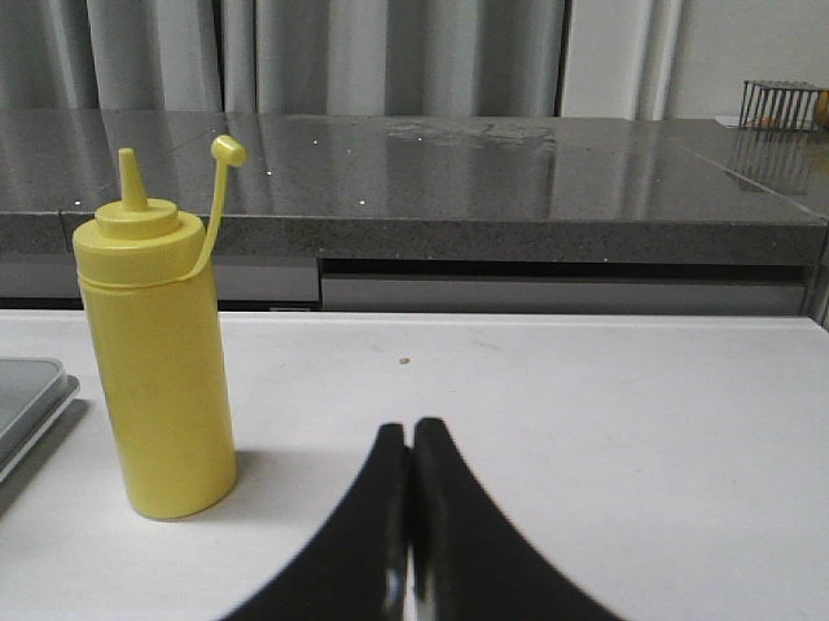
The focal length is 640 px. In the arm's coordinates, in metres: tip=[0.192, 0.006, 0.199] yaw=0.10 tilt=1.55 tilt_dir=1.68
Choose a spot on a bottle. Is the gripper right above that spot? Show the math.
Bottle: pixel (157, 375)
Where the gripper would land: below the image
Offset right in the image ≈ -0.135 m
Offset up in the image ≈ 0.187 m
Image right, in the arm's axes = (cos(yaw), sin(yaw)) = (cos(0.10), sin(0.10)) = (0.995, 0.100)
Image up, in the arm's axes = (-sin(yaw), cos(yaw)) = (-0.100, 0.995)
Move = offset right · image right + offset up · image up = -0.135 · (0.995, 0.100) + 0.187 · (-0.100, 0.995) = (-0.153, 0.173) m
Goal = tip + move = (0.192, 0.006) + (-0.153, 0.173) = (0.039, 0.179) m
Distance to move = √((-0.153)² + 0.173²) = 0.231 m
Lined up (within 0.02 m)? 0.231 ≥ 0.02, so no
